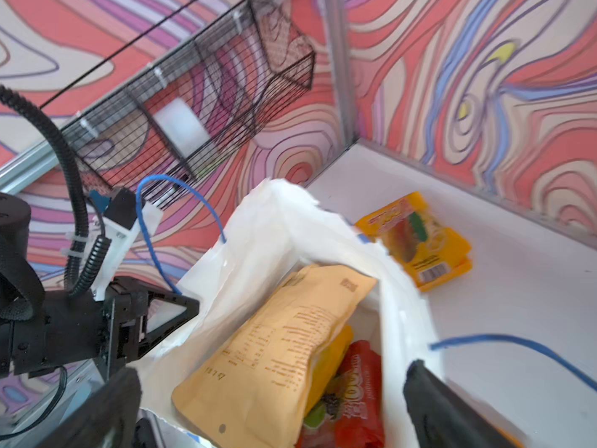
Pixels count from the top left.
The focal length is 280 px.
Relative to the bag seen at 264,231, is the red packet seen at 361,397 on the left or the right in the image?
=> right
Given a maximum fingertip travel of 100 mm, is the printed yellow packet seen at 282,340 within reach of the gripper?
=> no
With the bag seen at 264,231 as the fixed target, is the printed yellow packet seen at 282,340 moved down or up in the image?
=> up
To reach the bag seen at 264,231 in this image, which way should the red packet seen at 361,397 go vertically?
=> up
